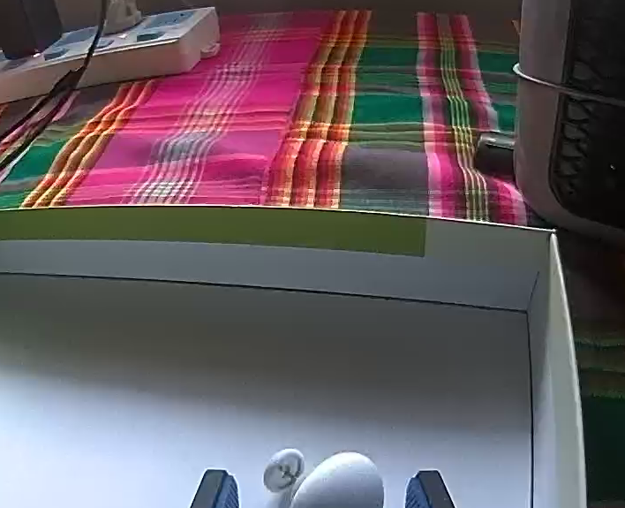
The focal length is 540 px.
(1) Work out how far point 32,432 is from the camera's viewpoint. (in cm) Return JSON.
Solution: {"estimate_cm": 15.1}
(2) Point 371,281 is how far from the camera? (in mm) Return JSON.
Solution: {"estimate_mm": 171}
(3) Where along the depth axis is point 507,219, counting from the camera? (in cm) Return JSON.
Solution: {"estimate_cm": 20.3}
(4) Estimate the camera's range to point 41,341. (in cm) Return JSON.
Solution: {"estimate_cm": 17.9}
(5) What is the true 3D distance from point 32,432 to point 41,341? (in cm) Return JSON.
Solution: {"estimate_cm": 3.8}
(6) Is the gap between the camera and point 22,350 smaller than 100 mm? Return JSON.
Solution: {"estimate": false}
